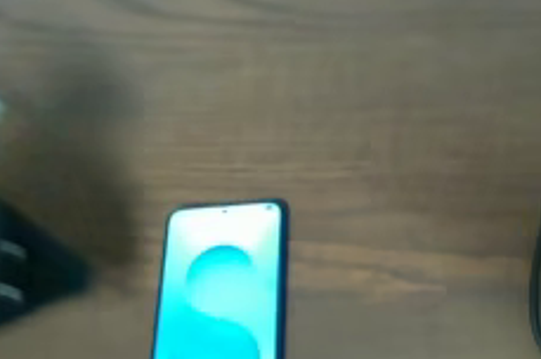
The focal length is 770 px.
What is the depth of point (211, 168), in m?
0.502
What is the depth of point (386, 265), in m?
0.455
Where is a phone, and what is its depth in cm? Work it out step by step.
Pixel: (220, 301)
Edges: (153, 332), (281, 337)
Apparent span = √((281 − 153)² + (337 − 332)²) = 128 px
True span ≈ 7.6 cm
Depth = focal length × true span / apparent span = 770 × 7.6 / 128 = 45.7 cm
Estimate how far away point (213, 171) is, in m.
0.500
